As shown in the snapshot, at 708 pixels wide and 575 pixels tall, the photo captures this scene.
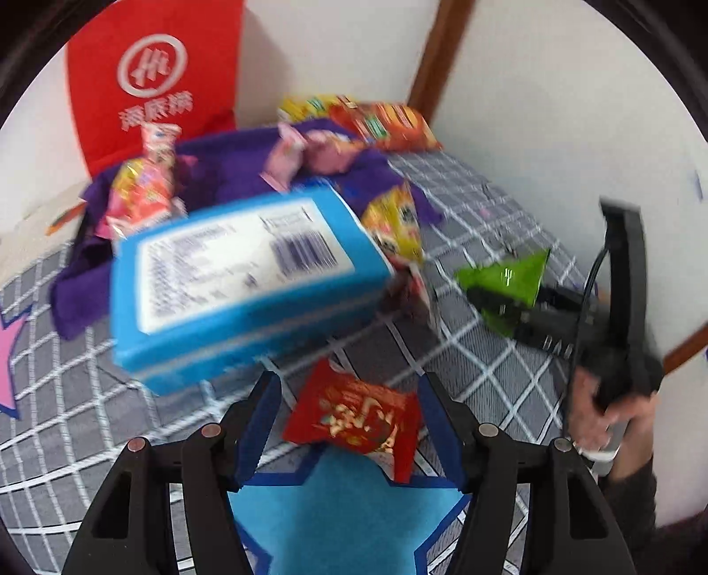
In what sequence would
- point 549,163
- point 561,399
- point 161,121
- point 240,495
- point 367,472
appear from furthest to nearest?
point 549,163
point 161,121
point 561,399
point 367,472
point 240,495

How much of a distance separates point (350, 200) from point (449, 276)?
113mm

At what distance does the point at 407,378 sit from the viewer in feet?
0.58

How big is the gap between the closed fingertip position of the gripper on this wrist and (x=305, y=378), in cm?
4.1

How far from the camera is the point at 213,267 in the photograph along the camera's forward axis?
12.5 centimetres

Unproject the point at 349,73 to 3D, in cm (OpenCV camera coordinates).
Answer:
(0.0, -48.4, 40.7)

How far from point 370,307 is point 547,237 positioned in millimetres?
367

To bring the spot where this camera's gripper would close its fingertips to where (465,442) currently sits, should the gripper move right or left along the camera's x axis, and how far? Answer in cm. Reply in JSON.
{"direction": "right", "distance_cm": 3.4}

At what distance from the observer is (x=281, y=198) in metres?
0.16

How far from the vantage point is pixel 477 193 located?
0.36 metres

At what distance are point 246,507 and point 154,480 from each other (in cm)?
8.5

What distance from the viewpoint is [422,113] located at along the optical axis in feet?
1.81

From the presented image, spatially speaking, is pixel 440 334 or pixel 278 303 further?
pixel 440 334

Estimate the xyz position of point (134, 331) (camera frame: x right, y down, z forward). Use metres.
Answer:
(-0.102, 0.011, 0.098)

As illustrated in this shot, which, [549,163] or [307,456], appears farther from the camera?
[549,163]

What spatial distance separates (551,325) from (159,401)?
0.25m

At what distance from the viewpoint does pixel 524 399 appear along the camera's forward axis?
0.18m

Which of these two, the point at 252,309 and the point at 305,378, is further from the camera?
the point at 305,378

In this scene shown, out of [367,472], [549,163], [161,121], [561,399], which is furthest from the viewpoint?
[549,163]

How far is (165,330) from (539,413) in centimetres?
26.3

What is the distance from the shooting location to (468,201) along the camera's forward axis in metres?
0.34

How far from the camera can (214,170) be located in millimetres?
265

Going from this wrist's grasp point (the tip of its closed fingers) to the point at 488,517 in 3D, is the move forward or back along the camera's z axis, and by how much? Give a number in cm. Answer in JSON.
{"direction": "back", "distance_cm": 9.0}

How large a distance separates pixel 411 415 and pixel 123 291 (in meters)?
0.17

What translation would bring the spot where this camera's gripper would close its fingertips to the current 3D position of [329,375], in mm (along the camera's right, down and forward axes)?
(-12, 5, 25)

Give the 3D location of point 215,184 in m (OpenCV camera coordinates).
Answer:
(-0.148, -0.136, 0.253)

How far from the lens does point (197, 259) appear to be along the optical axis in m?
0.12
